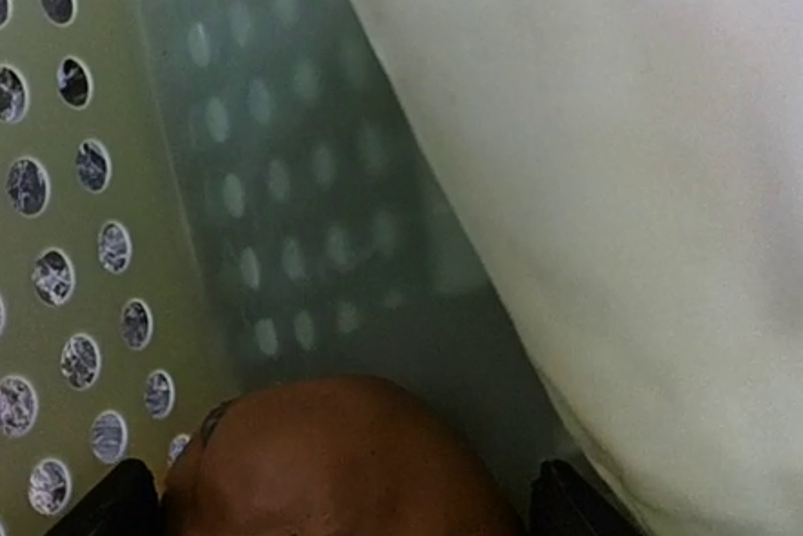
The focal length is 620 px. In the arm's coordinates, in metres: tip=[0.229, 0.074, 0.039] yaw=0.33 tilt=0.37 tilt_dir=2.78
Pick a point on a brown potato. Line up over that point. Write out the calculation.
Brown potato: pixel (326, 496)
Going straight down, the gripper lands at: (345, 497)
Offset right in the picture ≈ 0.003 m
Offset up in the picture ≈ 0.014 m
Picture right, in the arm's axes = (cos(yaw), sin(yaw)) = (cos(0.33), sin(0.33)) = (0.946, 0.324)
Picture up, in the arm's axes = (-sin(yaw), cos(yaw)) = (-0.324, 0.946)
Move = offset right × picture right + offset up × picture up = 0.003 × (0.946, 0.324) + 0.014 × (-0.324, 0.946) = (-0.002, 0.014) m
New position = tip + move = (0.229, 0.074) + (-0.002, 0.014) = (0.227, 0.088) m
Distance to move = √((-0.002)² + 0.014²) = 0.014 m
Already lined up (within 0.02 m)? 0.014 < 0.02, so yes
